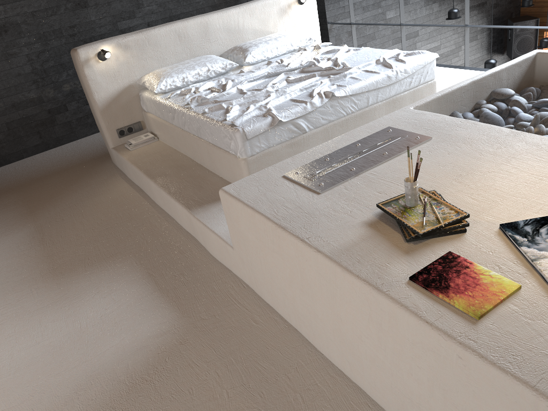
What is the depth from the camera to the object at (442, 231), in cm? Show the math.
Edge pixels: (402, 235), (443, 198)
Real size across the line of sight: about 20.5 cm
Size in the image = sqrt((443 - 402)^2 + (235 - 198)^2) = 55 px
Focal length: about 470 px
Depth = focal length * real size / size in the image = 470 * 20.5 / 55 = 175.2 cm
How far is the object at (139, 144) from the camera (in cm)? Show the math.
Edge pixels: (125, 146), (154, 140)
Real size across the line of sight: about 27.6 cm
Size in the image = sqrt((154 - 125)^2 + (146 - 140)^2) = 30 px
Depth = focal length * real size / size in the image = 470 * 27.6 / 30 = 432.4 cm
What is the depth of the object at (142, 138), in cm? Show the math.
Edge pixels: (129, 145), (153, 135)
Real size across the line of sight: about 24.6 cm
Size in the image = sqrt((153 - 129)^2 + (145 - 135)^2) = 26 px
Depth = focal length * real size / size in the image = 470 * 24.6 / 26 = 444.7 cm
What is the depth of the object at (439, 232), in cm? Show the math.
Edge pixels: (403, 237), (444, 200)
Real size across the line of sight: about 20.6 cm
Size in the image = sqrt((444 - 403)^2 + (237 - 200)^2) = 55 px
Depth = focal length * real size / size in the image = 470 * 20.6 / 55 = 176.0 cm
